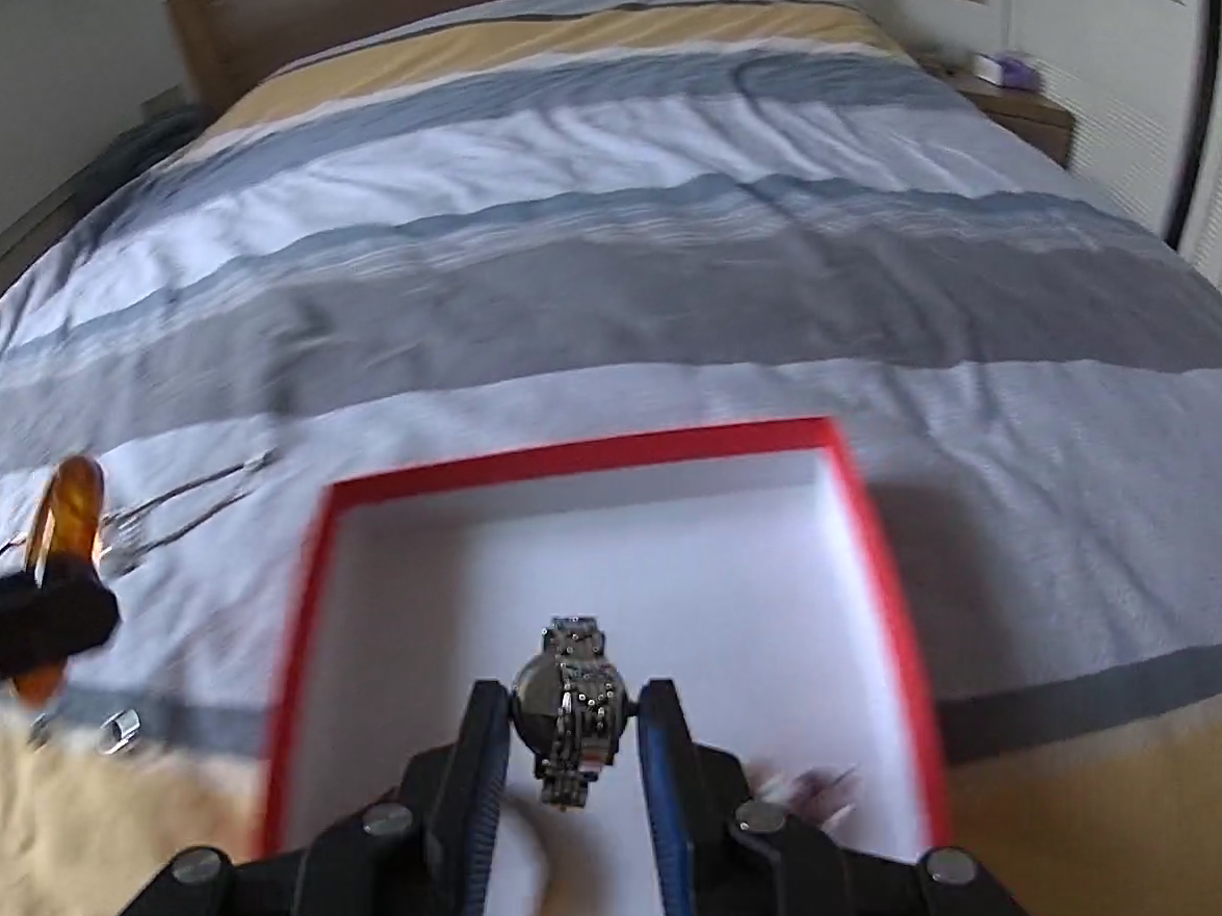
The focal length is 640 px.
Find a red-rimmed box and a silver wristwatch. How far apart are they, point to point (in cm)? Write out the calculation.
Red-rimmed box: at (730, 556), depth ≈ 24.4 cm
Silver wristwatch: at (569, 692), depth ≈ 11.5 cm
Difference in the image plane ≈ 6.5 cm
Depth difference = 24.4 − 11.5 = 12.9 cm
Straight-line distance = √(difference in the image plane² + depth difference²) = √(6.5² + 12.9²) = 14.4 cm
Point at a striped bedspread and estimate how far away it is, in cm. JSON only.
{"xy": [603, 209], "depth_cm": 45.5}
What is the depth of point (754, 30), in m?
0.89
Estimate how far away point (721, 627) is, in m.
0.23
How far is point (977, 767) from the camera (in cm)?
17.5
